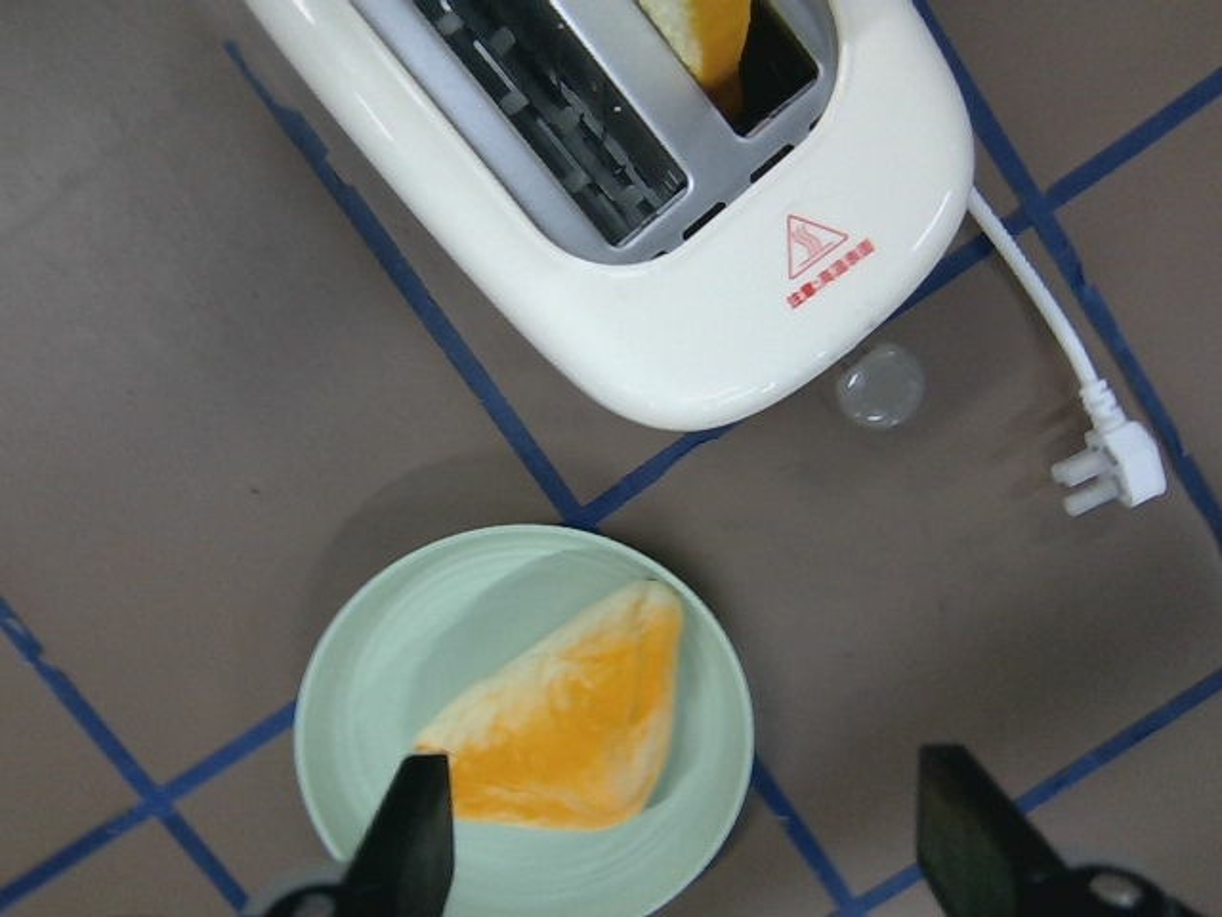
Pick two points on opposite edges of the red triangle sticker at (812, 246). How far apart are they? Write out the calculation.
Real size ≈ 1.3 cm
Endpoints: (789, 246), (839, 246)
Size in the image = 839 − 789 = 50 px
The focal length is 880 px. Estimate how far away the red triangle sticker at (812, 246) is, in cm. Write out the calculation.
Depth = focal length × real size ÷ size in the image = 880 × 1.3 ÷ 50 = 22.9 cm
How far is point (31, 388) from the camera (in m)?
0.379
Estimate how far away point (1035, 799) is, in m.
0.419
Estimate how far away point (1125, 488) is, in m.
0.374
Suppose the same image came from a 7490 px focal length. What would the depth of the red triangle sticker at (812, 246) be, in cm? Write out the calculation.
Depth = focal length × real size ÷ size in the image = 7490 × 1.3 ÷ 50 = 194.7 cm
